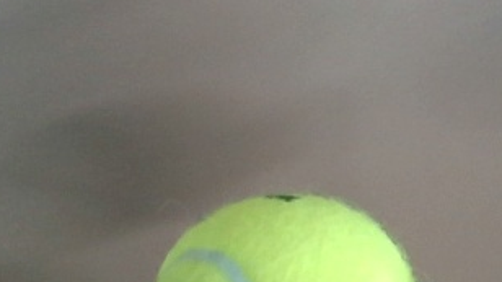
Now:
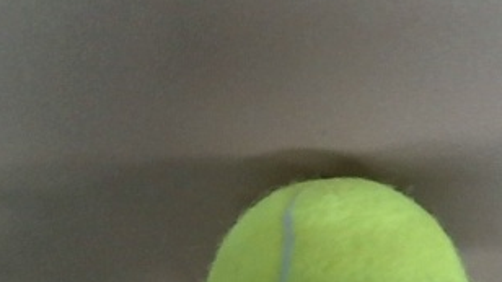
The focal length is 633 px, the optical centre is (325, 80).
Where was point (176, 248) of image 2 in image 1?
out of view
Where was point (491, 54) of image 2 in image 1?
out of view
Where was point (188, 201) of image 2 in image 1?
out of view
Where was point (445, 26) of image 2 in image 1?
out of view
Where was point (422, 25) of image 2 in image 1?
out of view
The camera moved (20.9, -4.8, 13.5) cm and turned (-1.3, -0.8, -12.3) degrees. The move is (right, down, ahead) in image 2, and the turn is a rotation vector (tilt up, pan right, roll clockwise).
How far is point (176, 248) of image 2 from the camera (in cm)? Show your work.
Same point in image 1: out of view, so can't triangulate
Depth ≈ 18.4 cm
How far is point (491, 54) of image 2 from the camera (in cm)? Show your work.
Same point in image 1: out of view, so can't triangulate
Depth ≈ 16.5 cm
